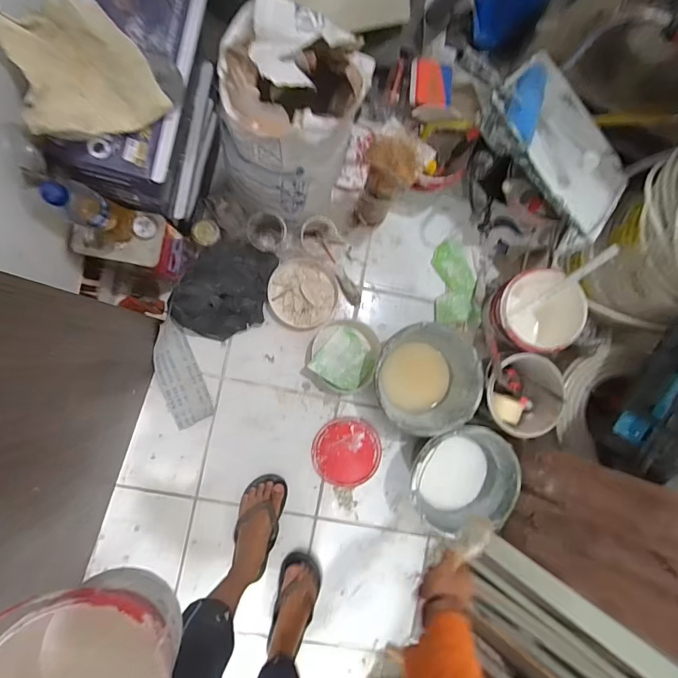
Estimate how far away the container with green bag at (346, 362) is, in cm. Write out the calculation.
Endpoints: (305, 357), (378, 357)
Real size ≈ 18.5 cm
Size in the image = 378 - 305 = 73 px
Focal length ≈ 410 px
Distance from the camera = focal length * real size / size in the image = 410 * 18.5 / 73 = 103.9 cm
